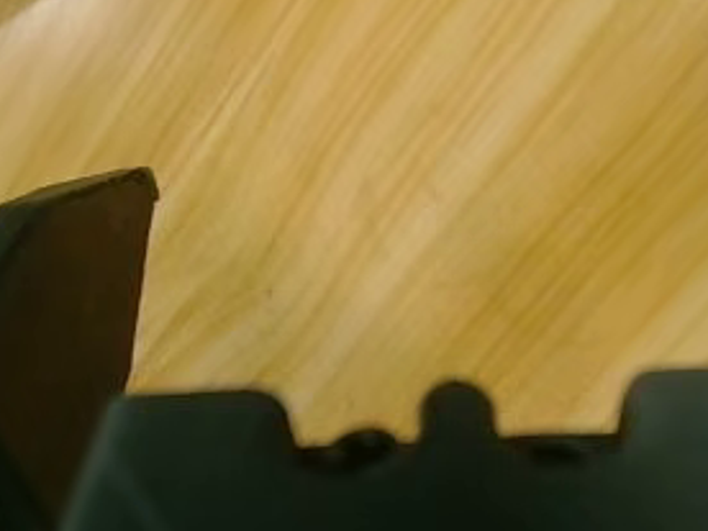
Q1. Which of the two, the surface at x=455, y=201 or the surface at x=55, y=144, is further from the camera?
A1. the surface at x=55, y=144

Q2. Which of the two, the surface at x=306, y=70 or the surface at x=640, y=234, is further from the camera?
A2. the surface at x=306, y=70

Q3. How far away does the surface at x=301, y=203 sit from the point where this was shot? (in centimeters) No need to be exact.
A3. 28 centimeters

Q4. Does the gap between the lens and the surface at x=416, y=370 exceed 58 centimeters? (Y/N)
A4. N

Q5. Kindly provide the distance between the surface at x=55, y=144 and the surface at x=306, y=70. (in centimeters) No need to be exact.
A5. 11 centimeters

Q6. If I'm looking through this camera, how far away is the surface at x=332, y=427? (in centimeters) No need to be exact.
A6. 29 centimeters

